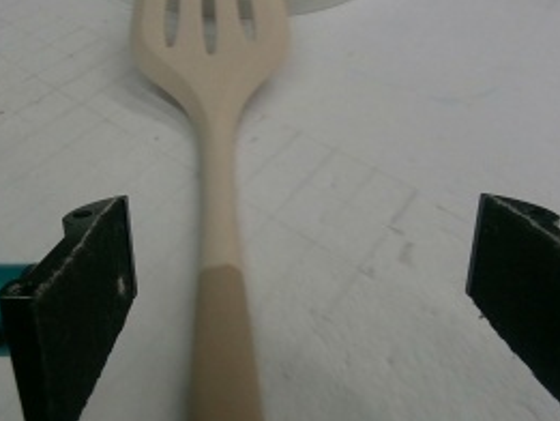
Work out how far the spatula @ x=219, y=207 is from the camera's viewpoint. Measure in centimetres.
About 18.2 cm
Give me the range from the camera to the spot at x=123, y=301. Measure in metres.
About 0.094 m
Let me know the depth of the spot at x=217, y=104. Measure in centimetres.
About 20.8 cm
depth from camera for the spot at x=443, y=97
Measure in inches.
About 9.2 in
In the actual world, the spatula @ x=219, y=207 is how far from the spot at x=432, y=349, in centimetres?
About 9.0 cm
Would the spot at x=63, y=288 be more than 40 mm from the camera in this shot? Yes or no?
Yes
